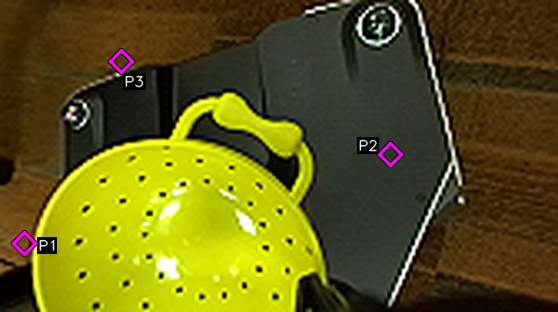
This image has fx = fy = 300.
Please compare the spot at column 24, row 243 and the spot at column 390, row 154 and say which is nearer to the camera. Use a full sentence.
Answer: Between the spot at column 24, row 243 and the spot at column 390, row 154, the lens is nearest to the spot at column 390, row 154.
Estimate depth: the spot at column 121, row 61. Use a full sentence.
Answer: As far as I can tell, the spot at column 121, row 61 is 87.7 cm from the camera.
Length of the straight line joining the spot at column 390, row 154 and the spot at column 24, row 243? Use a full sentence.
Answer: The distance separating the spot at column 390, row 154 and the spot at column 24, row 243 is roughly 117.7 cm.
